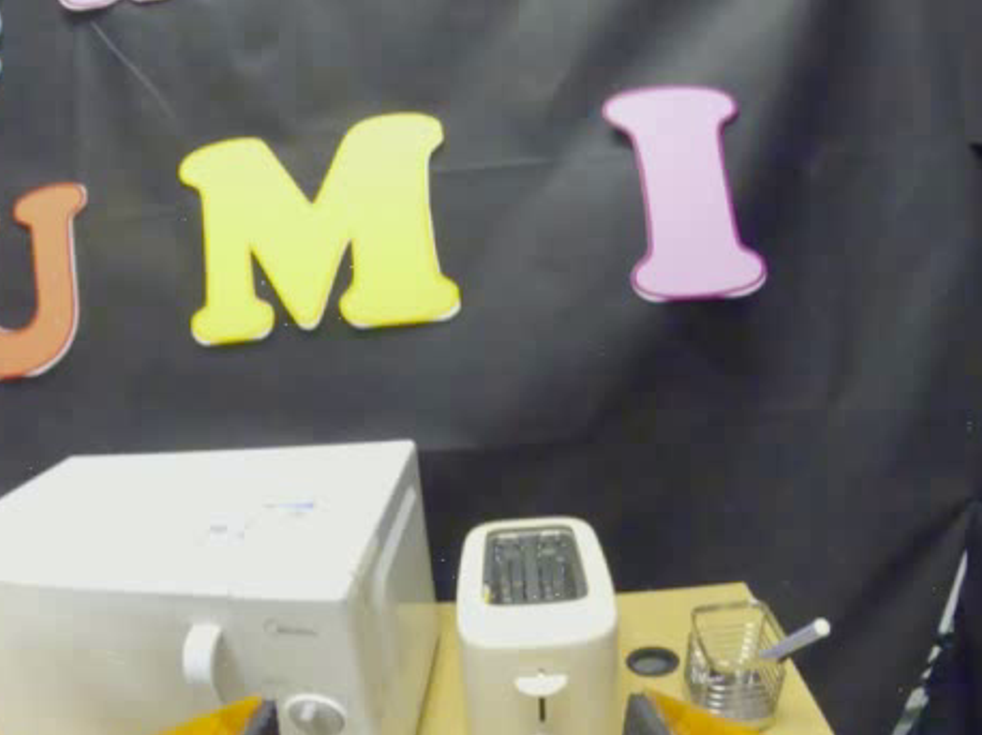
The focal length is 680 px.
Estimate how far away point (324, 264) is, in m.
0.86
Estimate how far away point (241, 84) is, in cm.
79.4
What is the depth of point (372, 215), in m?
0.84
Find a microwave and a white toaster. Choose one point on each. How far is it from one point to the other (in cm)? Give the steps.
Microwave: at (172, 583), depth: about 42.1 cm
White toaster: at (534, 594), depth: about 52.8 cm
Offset across the image: about 25.5 cm
Depth offset = 52.8 - 42.1 = 10.7 cm
Distance = sqrt(offset across the image^2 + depth offset^2) = sqrt(25.5^2 + 10.7^2) = 27.7 cm
